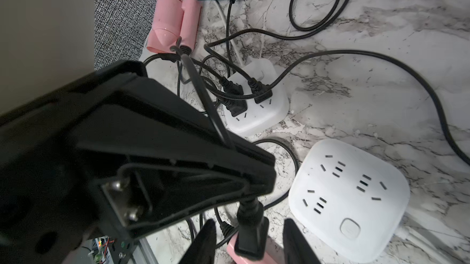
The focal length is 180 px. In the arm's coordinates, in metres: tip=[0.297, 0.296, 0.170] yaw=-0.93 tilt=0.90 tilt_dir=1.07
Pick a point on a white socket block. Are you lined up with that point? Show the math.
White socket block: at (350, 192)
Going straight down, the gripper lands at: (257, 229)
Offset right in the image ~ 0.050 m
Offset up in the image ~ 0.020 m
Image right, in the arm's axes = (cos(yaw), sin(yaw)) = (cos(-0.93), sin(-0.93)) = (0.598, -0.802)
Image up, in the arm's axes = (-sin(yaw), cos(yaw)) = (0.802, 0.598)
Move = offset right * image right + offset up * image up = 0.050 * (0.598, -0.802) + 0.020 * (0.802, 0.598) = (0.046, -0.028) m
New position = tip + move = (0.297, 0.296) + (0.046, -0.028) = (0.343, 0.268) m
Distance to move = sqrt(0.046**2 + (-0.028)**2) = 0.054 m
Lined up (within 0.02 m)? 0.054 >= 0.02, so no
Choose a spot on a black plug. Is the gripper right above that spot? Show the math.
Black plug: at (257, 87)
Going straight down, the gripper lands at: (257, 229)
Offset right in the image ~ -0.039 m
Offset up in the image ~ 0.140 m
Image right, in the arm's axes = (cos(yaw), sin(yaw)) = (cos(-0.93), sin(-0.93)) = (0.598, -0.802)
Image up, in the arm's axes = (-sin(yaw), cos(yaw)) = (0.802, 0.598)
Move = offset right * image right + offset up * image up = -0.039 * (0.598, -0.802) + 0.140 * (0.802, 0.598) = (0.089, 0.115) m
New position = tip + move = (0.297, 0.296) + (0.089, 0.115) = (0.386, 0.411) m
Distance to move = sqrt(0.089**2 + 0.115**2) = 0.145 m
Lined up (within 0.02 m)? 0.145 >= 0.02, so no
